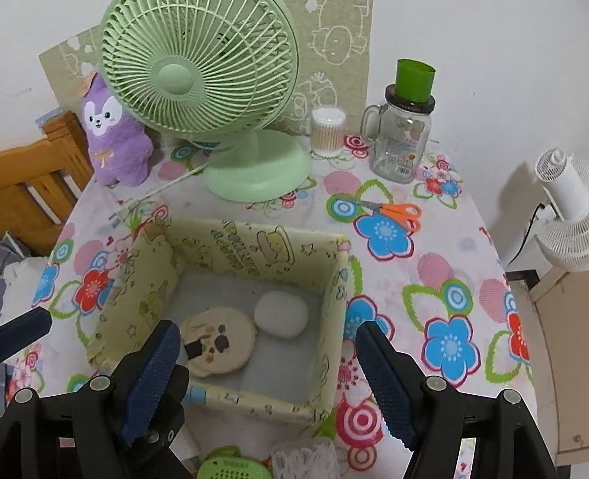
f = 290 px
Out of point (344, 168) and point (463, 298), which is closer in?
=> point (463, 298)
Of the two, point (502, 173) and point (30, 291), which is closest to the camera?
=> point (30, 291)
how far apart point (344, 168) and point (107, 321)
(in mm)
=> 393
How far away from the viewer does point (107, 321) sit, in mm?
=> 201
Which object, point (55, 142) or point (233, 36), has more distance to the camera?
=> point (55, 142)
